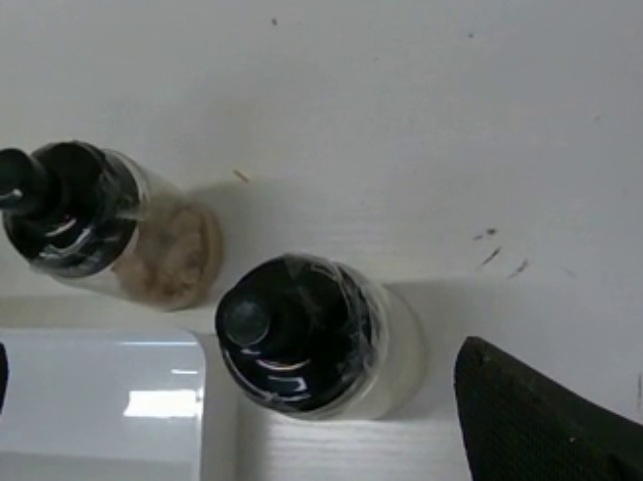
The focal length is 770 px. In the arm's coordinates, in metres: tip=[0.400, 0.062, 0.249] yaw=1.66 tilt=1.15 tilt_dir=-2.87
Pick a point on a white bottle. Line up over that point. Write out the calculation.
White bottle: at (313, 333)
Spot straight below the gripper: (440, 406)
Offset right in the picture ~ -0.019 m
Offset up in the picture ~ 0.019 m
Picture right, in the arm's axes = (cos(yaw), sin(yaw)) = (cos(1.66), sin(1.66)) = (-0.089, 0.996)
Picture up, in the arm's axes = (-sin(yaw), cos(yaw)) = (-0.996, -0.089)
Move = offset right * picture right + offset up * picture up = -0.019 * (-0.089, 0.996) + 0.019 * (-0.996, -0.089) = (-0.017, -0.021) m
New position = tip + move = (0.400, 0.062) + (-0.017, -0.021) = (0.383, 0.041) m
Length of the move = sqrt((-0.017)**2 + (-0.021)**2) = 0.027 m
Lined up before moving (within 0.02 m)? 0.027 >= 0.02, so no
